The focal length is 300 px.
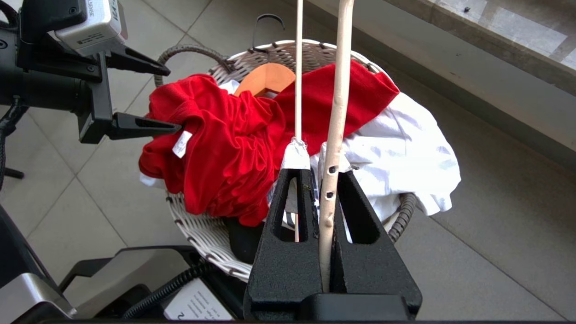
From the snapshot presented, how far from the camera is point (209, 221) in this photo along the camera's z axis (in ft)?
1.629

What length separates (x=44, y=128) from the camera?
1115 millimetres

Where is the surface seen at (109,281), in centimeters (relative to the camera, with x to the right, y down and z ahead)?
(-34.2, 23.0, 57.2)

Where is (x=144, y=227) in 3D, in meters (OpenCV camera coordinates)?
(-0.423, 0.195, 0.885)

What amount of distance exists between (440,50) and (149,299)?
67.7 centimetres

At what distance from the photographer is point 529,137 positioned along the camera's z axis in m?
0.571

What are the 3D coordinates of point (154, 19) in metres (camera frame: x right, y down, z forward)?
(-0.457, -0.488, 1.021)

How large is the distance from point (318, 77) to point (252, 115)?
3.92 inches

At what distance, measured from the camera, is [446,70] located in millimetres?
568

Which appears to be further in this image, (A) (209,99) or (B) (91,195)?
(B) (91,195)

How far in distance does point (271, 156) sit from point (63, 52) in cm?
22.6

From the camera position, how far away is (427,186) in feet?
1.045

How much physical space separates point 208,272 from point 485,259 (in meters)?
0.539

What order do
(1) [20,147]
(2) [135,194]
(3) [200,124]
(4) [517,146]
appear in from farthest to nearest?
(1) [20,147], (2) [135,194], (4) [517,146], (3) [200,124]

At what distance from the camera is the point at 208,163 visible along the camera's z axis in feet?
1.171

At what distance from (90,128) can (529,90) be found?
22.99 inches

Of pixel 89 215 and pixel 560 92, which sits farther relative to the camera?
pixel 89 215

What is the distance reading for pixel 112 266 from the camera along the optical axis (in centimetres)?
59.3

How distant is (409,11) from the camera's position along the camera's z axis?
48.6 centimetres

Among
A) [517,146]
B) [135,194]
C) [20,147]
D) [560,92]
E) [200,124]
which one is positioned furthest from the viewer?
[20,147]

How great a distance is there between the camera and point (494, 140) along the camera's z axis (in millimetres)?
623

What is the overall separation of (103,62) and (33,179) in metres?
1.118

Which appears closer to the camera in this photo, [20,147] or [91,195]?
[91,195]
